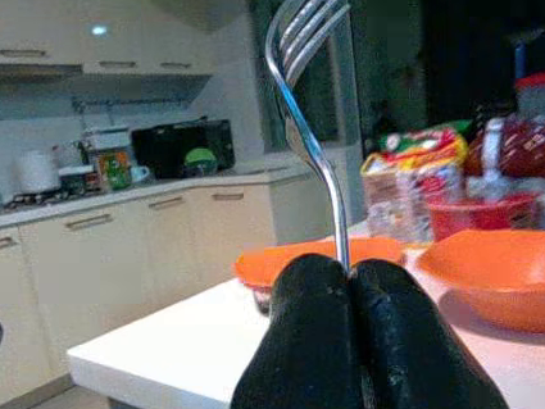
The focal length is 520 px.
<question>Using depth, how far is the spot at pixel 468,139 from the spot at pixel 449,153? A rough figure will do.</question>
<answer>roughly 4 inches</answer>
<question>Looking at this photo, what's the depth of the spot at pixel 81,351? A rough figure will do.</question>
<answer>Somewhere near 20 inches.</answer>
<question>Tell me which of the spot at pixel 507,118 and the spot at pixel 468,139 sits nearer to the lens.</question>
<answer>The spot at pixel 507,118.</answer>
